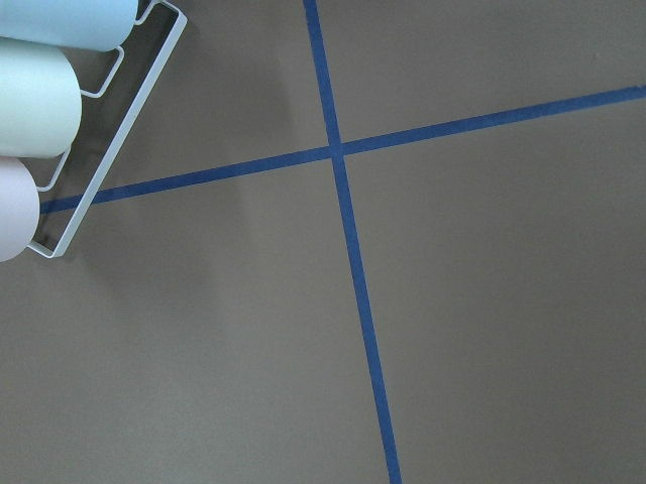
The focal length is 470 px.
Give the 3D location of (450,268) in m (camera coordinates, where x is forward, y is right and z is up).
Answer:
(0.377, 0.102, -0.019)

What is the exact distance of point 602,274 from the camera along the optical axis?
0.37 m

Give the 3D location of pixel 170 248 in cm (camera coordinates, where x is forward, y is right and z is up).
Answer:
(39.3, -12.8, -0.3)

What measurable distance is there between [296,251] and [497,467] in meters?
0.24

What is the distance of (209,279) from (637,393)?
35.8cm

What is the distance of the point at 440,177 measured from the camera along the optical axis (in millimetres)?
372

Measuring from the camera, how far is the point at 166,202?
390 millimetres

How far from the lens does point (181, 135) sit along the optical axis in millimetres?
385

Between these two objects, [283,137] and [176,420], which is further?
[176,420]

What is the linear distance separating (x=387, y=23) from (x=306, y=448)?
352 mm

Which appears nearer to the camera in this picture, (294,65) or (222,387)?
(294,65)

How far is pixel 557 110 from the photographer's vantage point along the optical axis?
362mm

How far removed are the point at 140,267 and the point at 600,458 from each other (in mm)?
409

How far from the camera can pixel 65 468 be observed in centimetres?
41.4

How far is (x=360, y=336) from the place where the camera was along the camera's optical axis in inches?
15.20

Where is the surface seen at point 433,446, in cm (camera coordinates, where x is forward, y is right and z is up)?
(38.8, 9.1, -16.7)

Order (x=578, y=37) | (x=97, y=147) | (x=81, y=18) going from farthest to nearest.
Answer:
(x=97, y=147) > (x=578, y=37) > (x=81, y=18)

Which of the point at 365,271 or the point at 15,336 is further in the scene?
the point at 15,336

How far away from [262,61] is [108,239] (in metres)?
0.20

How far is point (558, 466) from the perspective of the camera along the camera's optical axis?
38.2 cm

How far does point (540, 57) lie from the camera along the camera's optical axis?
360 millimetres

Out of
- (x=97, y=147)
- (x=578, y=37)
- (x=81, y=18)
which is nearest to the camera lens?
(x=81, y=18)

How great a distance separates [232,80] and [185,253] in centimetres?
14.7
